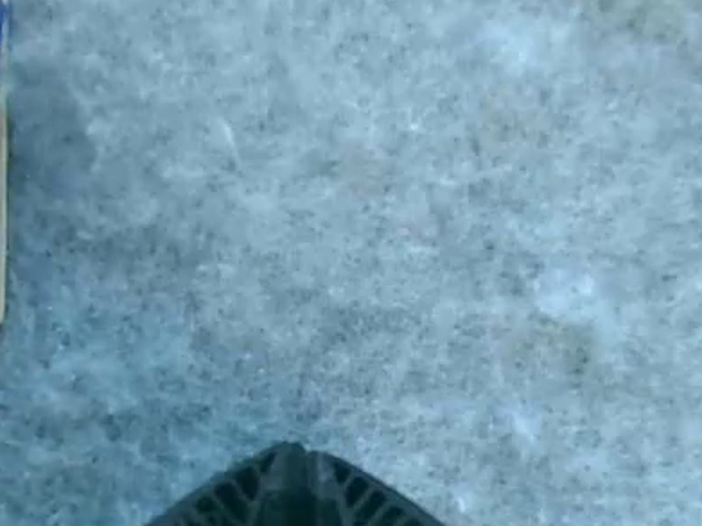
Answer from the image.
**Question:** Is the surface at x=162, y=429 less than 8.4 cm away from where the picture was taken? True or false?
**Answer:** False

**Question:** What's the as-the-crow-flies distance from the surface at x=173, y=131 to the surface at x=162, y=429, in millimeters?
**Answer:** 52

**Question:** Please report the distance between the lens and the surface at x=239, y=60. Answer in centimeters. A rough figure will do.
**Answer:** 15

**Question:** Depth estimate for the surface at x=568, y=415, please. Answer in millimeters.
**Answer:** 129

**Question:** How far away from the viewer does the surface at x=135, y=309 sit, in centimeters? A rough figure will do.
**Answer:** 14

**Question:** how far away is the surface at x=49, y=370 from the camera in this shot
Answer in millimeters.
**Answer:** 140

